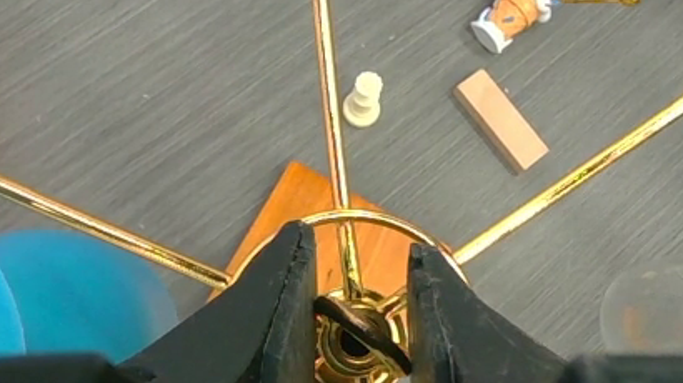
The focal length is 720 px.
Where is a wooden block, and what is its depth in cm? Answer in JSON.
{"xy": [515, 142], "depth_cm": 49.8}
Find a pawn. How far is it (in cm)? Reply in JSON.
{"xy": [363, 100], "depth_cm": 47.4}
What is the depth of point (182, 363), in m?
0.078
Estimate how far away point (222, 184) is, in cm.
47.7
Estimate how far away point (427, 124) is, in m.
0.508
